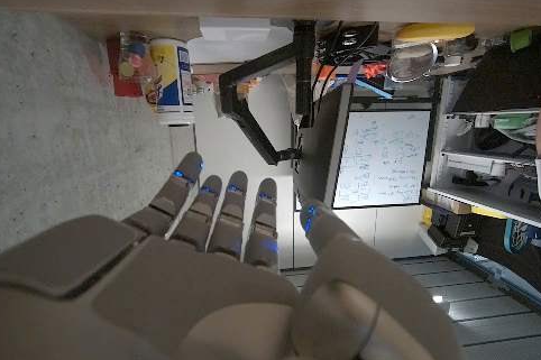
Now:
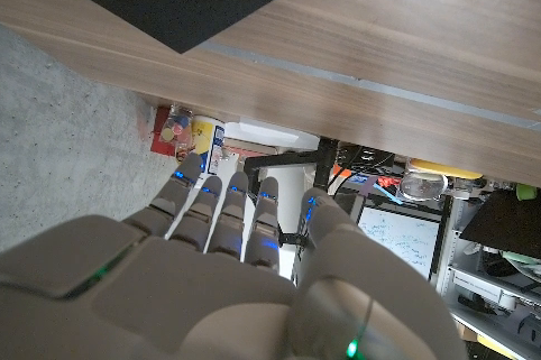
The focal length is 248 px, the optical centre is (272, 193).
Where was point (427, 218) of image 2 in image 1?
[417, 108]
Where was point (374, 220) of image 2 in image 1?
[365, 124]
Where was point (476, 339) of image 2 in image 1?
[470, 210]
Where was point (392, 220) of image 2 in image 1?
[383, 119]
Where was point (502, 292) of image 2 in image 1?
[493, 162]
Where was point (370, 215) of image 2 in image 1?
[361, 120]
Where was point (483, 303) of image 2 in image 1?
[476, 177]
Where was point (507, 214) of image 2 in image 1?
[500, 72]
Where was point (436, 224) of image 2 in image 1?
[427, 113]
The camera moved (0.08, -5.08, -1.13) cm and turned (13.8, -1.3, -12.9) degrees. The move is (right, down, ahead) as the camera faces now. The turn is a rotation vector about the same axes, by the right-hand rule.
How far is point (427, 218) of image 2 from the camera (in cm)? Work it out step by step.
Same point in image 1: (417, 108)
Lens distortion: small, but non-square pixels can throw off triangulation
Estimated depth ≈ 214.9 cm
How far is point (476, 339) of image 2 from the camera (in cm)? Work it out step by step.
Same point in image 1: (470, 210)
Lens distortion: small, but non-square pixels can throw off triangulation
Estimated depth ≈ 191.2 cm
